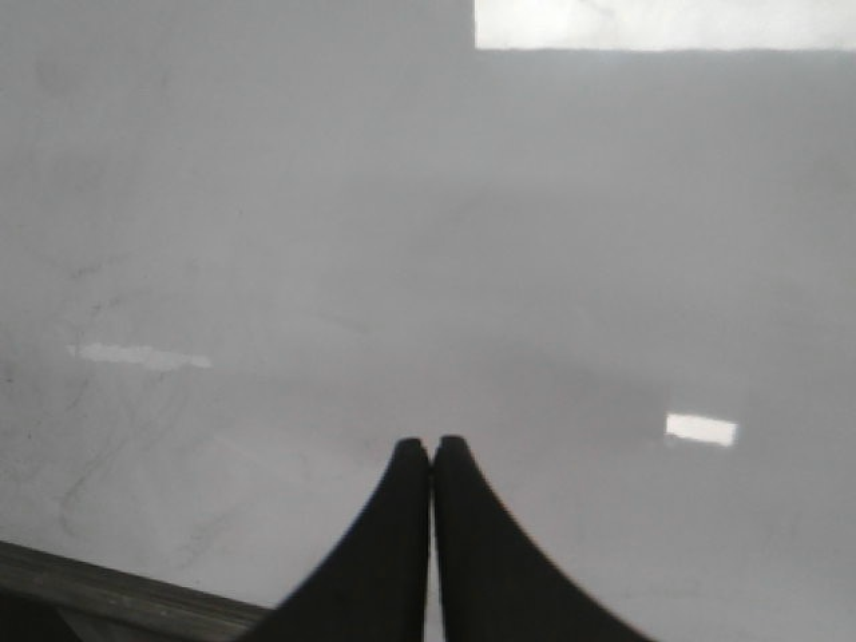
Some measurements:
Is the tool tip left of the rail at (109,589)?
no
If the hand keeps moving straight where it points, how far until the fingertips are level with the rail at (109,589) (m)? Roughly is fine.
0.13
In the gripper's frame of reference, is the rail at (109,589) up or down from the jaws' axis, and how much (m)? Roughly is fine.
0.14 down
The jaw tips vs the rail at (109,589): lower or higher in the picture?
higher
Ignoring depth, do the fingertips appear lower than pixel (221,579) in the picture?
no
